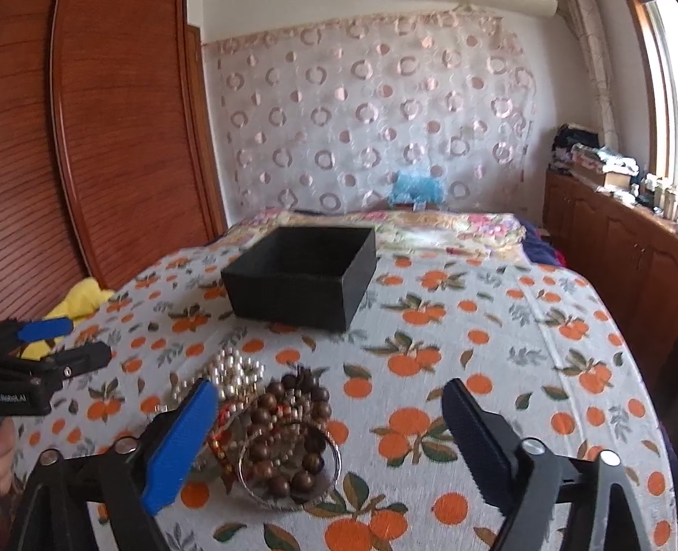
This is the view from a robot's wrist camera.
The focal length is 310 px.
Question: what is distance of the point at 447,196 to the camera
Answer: 2.00m

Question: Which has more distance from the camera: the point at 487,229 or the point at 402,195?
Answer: the point at 402,195

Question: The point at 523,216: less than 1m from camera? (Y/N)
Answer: N

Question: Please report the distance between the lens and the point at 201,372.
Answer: 0.24m

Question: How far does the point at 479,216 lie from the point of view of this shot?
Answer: 1.37m

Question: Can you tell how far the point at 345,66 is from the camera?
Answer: 1.73m

